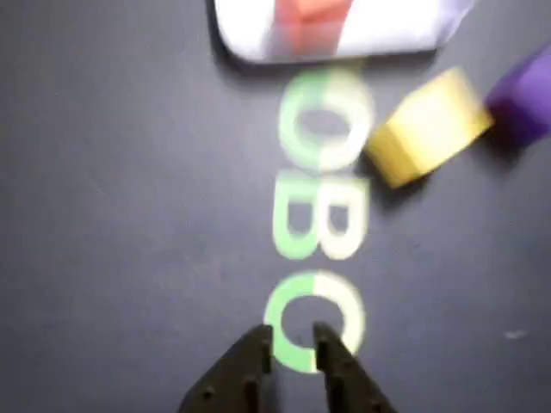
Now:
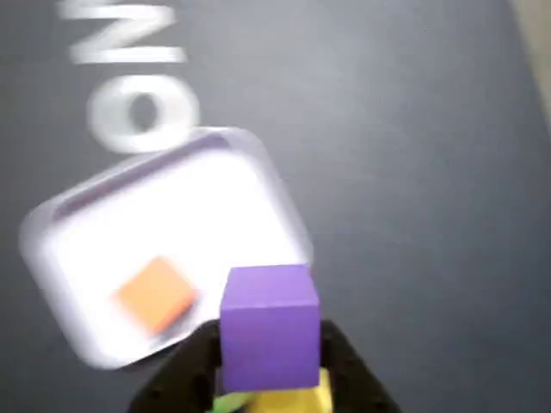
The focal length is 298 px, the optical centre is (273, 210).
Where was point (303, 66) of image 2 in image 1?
out of view
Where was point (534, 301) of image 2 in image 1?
out of view
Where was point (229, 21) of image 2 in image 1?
out of view
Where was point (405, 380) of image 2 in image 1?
[500, 278]
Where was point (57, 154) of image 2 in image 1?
out of view
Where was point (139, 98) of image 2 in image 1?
out of view
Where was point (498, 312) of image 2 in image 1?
out of view
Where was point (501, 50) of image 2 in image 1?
out of view
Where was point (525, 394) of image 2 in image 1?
out of view
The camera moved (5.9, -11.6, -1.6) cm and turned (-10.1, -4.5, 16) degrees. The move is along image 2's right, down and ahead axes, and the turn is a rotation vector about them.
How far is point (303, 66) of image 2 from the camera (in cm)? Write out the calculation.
Same point in image 1: out of view, so can't triangulate
Depth ≈ 16.1 cm
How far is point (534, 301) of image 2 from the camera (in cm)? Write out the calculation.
Same point in image 1: out of view, so can't triangulate
Depth ≈ 16.2 cm
